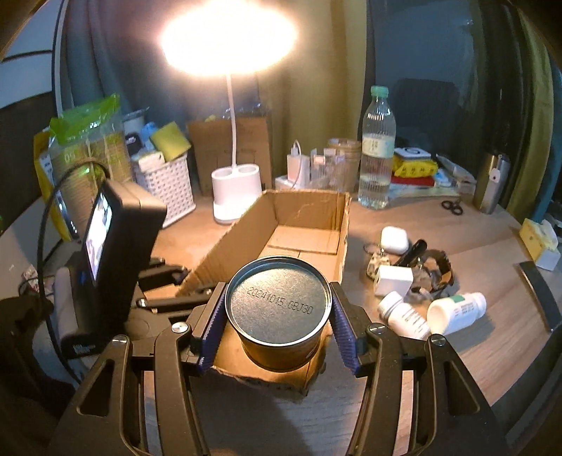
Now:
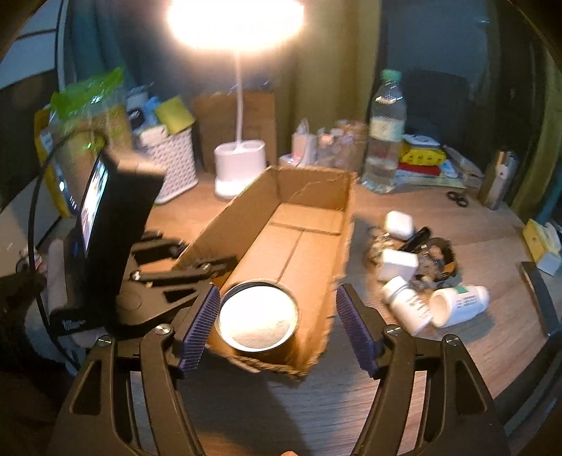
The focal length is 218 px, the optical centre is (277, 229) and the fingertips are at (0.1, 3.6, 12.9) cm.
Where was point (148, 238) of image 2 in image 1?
[151, 265]
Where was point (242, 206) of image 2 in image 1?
[241, 230]
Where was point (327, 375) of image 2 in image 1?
[329, 390]
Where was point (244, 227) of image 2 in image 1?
[243, 251]
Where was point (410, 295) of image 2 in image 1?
[405, 309]
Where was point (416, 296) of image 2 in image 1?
[412, 310]
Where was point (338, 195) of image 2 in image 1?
[332, 215]
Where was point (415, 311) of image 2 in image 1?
[411, 326]
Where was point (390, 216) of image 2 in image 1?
[384, 232]
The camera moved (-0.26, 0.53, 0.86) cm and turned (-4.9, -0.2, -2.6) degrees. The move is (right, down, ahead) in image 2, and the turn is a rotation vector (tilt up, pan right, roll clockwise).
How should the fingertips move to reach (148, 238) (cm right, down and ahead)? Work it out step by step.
In image 1: (151, 265)
Lens distortion: too large to triangulate
Depth by eye ~ 18.5 cm
Right of the camera ~ -12.6 cm
Down from the camera ~ 0.9 cm
From the fingertips = (right, down, depth) - fingertips = (-12.6, 0.9, 18.5) - (0.1, 3.6, 12.9) = (-12.7, -2.7, 5.6) cm
Between the fingers? no
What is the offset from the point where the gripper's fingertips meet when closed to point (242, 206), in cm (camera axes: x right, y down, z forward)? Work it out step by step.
In image 1: (241, 230)
Lens distortion: small
With the camera's turn undone = (241, 230) rotated by (4.9, 0.2, 2.6) degrees = (242, 210)
Shift in y = 210 - 206 = 4 px, too small to triangulate
Depth by eye ~ 26.0 cm
Right of the camera = (x - centre x) * depth / focal length = (242 - 277) * 26.0 / 218 = -4.2 cm
Down from the camera = (y - centre y) * depth / focal length = (206 - 229) * 26.0 / 218 = -2.7 cm
From the fingertips = (right, down, depth) - fingertips = (-4.2, -2.7, 26.0) - (0.1, 3.6, 12.9) = (-4.3, -6.3, 13.1) cm
Between the fingers? no
